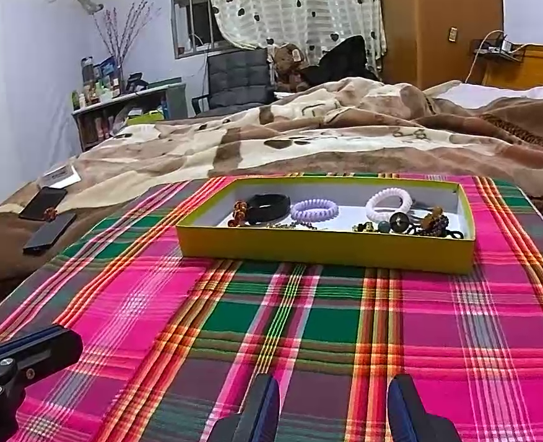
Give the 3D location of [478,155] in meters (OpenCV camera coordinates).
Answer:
(0.487, -0.177, 0.817)

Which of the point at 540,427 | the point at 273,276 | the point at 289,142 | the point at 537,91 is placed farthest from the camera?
the point at 537,91

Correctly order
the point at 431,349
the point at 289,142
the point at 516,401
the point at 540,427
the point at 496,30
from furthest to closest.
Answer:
the point at 496,30 → the point at 289,142 → the point at 431,349 → the point at 516,401 → the point at 540,427

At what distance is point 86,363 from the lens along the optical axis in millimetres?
252

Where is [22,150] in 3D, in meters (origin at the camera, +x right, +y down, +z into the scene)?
(-1.449, -0.468, 1.849)

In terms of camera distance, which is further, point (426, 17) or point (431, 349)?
point (426, 17)

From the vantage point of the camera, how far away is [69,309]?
0.325m

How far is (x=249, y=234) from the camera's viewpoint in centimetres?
34.8

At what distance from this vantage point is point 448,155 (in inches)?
33.13

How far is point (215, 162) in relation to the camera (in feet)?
3.219

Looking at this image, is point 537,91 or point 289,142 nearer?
point 289,142

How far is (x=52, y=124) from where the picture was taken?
2.153m

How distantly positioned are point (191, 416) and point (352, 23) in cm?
292.2

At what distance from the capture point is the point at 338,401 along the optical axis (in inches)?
7.58

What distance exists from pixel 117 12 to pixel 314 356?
10.426 feet

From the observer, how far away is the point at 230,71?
8.653ft

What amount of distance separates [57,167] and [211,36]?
6.808ft

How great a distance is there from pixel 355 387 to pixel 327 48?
2.862 m

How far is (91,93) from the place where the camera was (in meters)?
2.487

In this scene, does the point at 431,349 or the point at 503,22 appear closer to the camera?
the point at 431,349

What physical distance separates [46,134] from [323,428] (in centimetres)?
250.8

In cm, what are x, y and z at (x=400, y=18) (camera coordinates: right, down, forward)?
(74.1, -131.0, 206.9)

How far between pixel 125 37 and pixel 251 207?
285.8 centimetres
